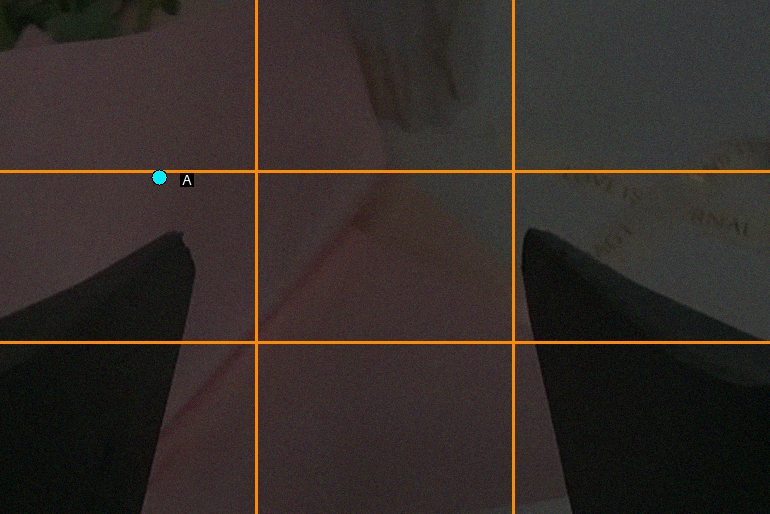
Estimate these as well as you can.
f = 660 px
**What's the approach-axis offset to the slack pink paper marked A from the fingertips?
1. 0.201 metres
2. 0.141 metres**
1

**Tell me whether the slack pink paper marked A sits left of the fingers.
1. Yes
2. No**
1

